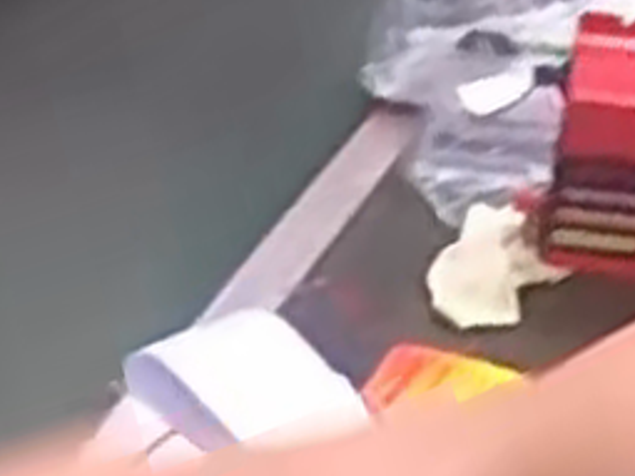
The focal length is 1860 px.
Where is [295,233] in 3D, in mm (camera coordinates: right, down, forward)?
(-14, -3, 1153)

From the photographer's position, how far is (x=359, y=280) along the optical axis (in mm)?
1119

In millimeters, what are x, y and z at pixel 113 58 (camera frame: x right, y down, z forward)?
(-178, -156, 1617)

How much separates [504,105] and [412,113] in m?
0.078

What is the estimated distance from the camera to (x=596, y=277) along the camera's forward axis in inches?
43.71

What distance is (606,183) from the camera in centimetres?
108.2

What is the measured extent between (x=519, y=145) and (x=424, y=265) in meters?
0.119

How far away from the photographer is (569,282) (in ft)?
3.605

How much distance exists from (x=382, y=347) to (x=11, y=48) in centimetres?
57.1

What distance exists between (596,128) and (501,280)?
0.355 ft

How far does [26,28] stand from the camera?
1.530m

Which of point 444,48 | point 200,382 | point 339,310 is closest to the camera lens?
point 200,382

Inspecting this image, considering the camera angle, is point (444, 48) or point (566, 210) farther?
point (444, 48)

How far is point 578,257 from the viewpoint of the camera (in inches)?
43.90

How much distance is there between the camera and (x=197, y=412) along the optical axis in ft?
3.139

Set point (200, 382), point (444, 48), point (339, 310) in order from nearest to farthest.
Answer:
point (200, 382)
point (339, 310)
point (444, 48)

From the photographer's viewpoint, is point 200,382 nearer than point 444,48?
Yes

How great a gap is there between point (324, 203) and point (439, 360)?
0.190 meters

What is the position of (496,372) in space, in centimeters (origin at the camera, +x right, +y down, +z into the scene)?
(10.0, 7.5, 103.9)

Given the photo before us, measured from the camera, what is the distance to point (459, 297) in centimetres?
108.9

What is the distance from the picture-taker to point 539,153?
3.924ft

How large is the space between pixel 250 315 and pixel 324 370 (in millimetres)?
53
